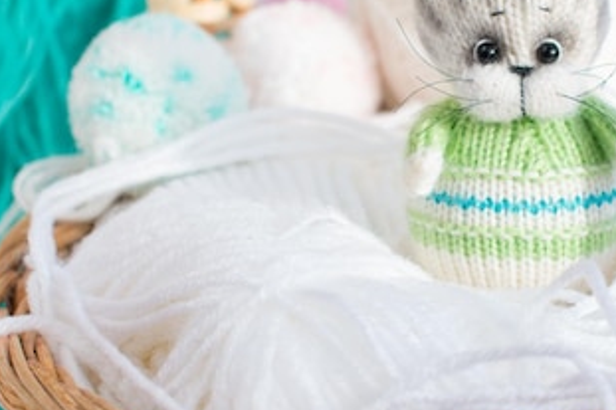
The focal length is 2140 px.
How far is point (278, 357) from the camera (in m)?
0.51
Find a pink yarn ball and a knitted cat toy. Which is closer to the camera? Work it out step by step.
Pink yarn ball: pixel (306, 60), depth ≈ 65.2 cm
Knitted cat toy: pixel (517, 98), depth ≈ 53.0 cm
Depths: 53.0 < 65.2
Answer: knitted cat toy
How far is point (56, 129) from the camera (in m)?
0.68
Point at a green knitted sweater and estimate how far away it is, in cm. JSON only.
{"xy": [519, 195], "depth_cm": 53.2}
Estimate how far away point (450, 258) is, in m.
0.54
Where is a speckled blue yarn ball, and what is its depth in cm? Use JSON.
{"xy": [149, 86], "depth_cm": 60.7}
